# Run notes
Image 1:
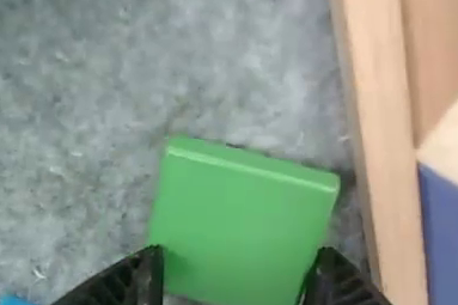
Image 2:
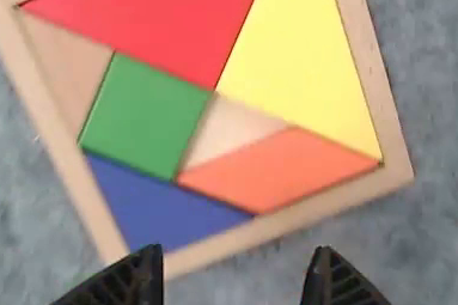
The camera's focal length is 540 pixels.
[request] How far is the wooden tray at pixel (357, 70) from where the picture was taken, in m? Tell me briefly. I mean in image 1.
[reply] In camera coordinates, the wooden tray at pixel (357, 70) has a depth of 0.111 m.
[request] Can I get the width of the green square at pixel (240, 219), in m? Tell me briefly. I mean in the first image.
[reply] The green square at pixel (240, 219) has a width of 0.040 m.
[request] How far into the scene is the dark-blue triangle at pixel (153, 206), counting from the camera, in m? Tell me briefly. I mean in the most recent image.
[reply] From the lens, the dark-blue triangle at pixel (153, 206) is about 0.206 m away.
